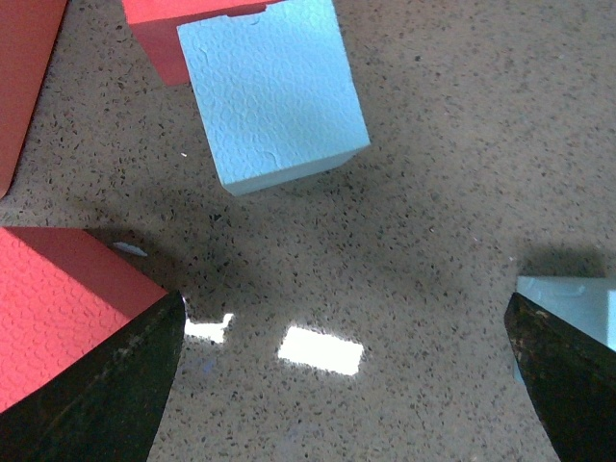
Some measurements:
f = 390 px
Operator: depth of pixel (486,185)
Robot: 8.4in
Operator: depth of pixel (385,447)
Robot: 8.0in
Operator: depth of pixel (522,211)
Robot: 8.5in
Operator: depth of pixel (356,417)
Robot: 7.9in
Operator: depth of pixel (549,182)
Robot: 8.6in
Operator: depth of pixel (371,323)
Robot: 8.0in
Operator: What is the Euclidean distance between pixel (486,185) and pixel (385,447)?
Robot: 6.0in
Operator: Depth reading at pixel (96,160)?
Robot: 7.3in
